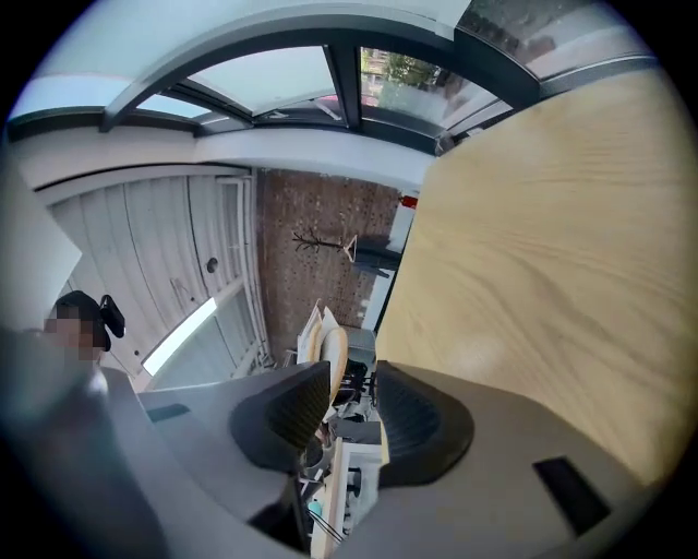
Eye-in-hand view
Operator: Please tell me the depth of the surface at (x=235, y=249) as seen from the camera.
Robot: Somewhere near 2.60 metres.
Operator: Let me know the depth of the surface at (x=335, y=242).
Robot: It's about 2.62 metres away.
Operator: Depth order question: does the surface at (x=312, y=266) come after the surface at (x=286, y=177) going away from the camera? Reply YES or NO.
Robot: YES
